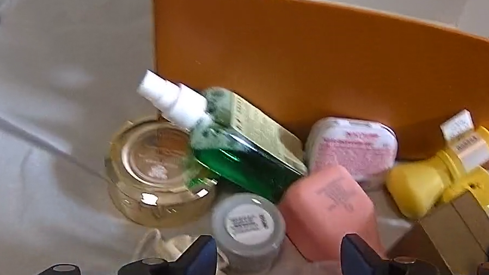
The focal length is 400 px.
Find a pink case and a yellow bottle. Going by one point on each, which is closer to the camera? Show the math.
Pink case: pixel (331, 208), depth ~ 20.2 cm
Yellow bottle: pixel (440, 173), depth ~ 23.7 cm
Depths: 20.2 < 23.7
Answer: pink case
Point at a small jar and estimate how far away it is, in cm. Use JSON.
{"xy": [246, 227], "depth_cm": 19.8}
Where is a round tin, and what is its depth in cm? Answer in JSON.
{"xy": [151, 170], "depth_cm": 21.6}
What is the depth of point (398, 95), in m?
0.229
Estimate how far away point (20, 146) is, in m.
0.236
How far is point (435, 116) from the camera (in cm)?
24.0
